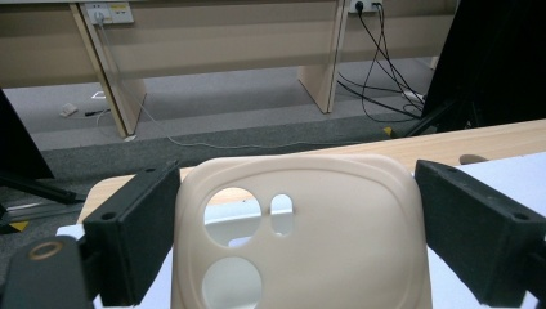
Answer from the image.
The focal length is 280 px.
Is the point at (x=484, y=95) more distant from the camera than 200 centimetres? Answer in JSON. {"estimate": false}
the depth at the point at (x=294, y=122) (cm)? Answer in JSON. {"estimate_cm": 170}
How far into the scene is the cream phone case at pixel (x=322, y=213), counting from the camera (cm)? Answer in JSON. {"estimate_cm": 9}
